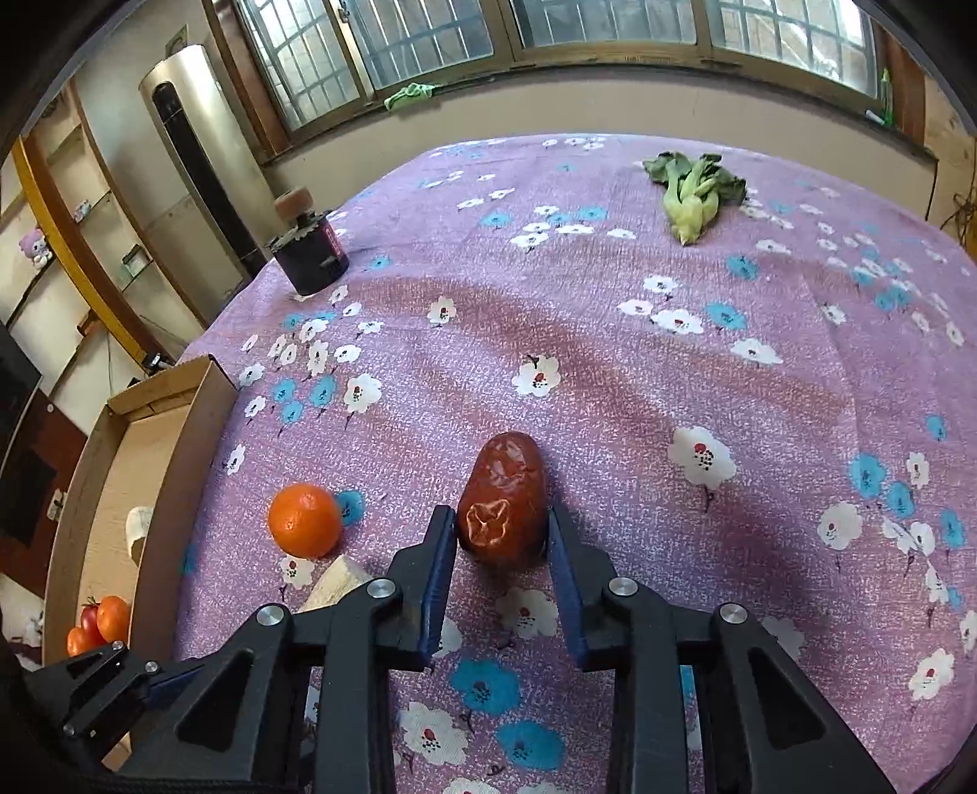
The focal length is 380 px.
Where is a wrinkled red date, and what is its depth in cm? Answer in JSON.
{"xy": [504, 507], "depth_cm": 10.9}
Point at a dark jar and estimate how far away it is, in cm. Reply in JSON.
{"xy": [312, 254], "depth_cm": 26.5}
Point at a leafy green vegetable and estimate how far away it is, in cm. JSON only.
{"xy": [693, 190], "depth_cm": 21.4}
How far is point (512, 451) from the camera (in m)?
0.129
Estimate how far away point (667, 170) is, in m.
0.255
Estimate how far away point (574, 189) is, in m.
0.296
